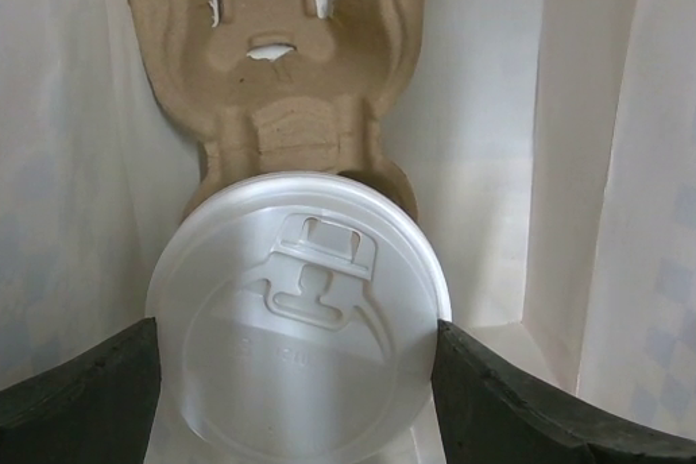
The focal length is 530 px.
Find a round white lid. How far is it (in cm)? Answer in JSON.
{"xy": [298, 298], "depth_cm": 13.8}
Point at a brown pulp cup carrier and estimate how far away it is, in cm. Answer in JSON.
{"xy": [328, 26], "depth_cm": 21.5}
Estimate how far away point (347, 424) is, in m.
0.152
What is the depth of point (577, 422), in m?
0.077
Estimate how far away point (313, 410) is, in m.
0.150
